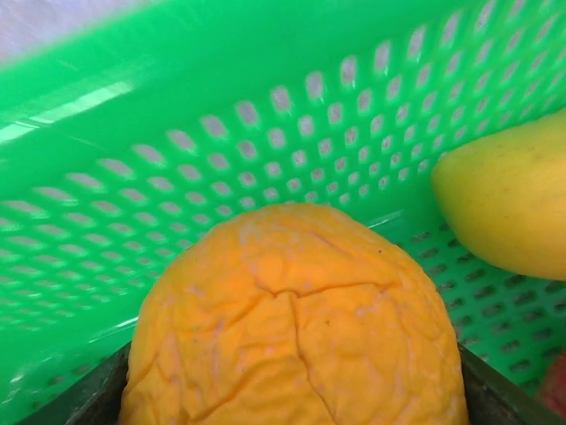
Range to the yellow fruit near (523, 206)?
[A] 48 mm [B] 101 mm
[B]
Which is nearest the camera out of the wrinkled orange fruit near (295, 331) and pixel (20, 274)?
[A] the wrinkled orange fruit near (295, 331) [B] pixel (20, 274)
[A]
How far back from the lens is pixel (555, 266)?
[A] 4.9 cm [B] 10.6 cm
[B]
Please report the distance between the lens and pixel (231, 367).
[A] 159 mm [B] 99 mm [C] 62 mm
[C]
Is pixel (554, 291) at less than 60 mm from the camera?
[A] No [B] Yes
[A]
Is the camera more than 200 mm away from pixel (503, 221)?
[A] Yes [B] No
[B]
